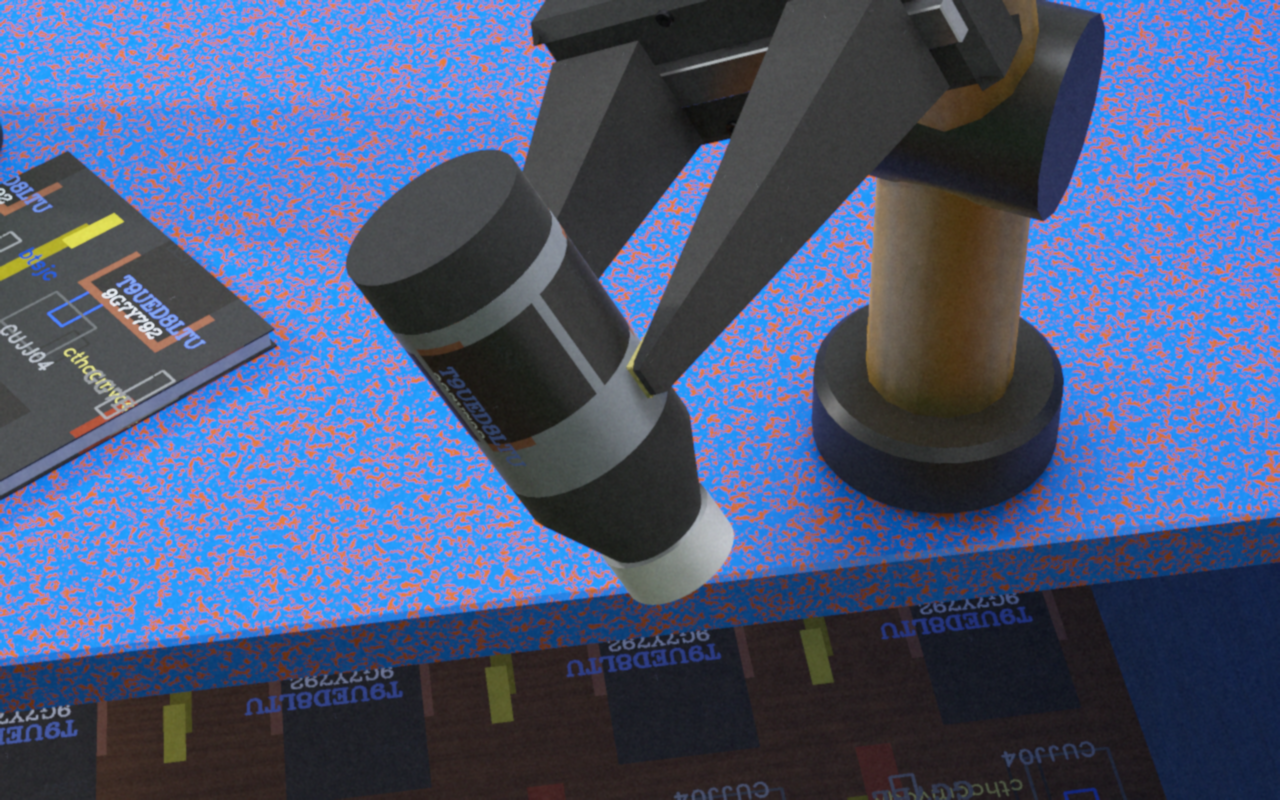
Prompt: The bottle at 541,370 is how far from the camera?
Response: 57.0 centimeters

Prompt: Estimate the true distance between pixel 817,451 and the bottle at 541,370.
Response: 43.7 centimeters

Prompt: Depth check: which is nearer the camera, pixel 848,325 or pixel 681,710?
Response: pixel 848,325

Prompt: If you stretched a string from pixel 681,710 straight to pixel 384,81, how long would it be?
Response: 83.2 centimeters

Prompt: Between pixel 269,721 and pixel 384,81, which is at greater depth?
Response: pixel 269,721

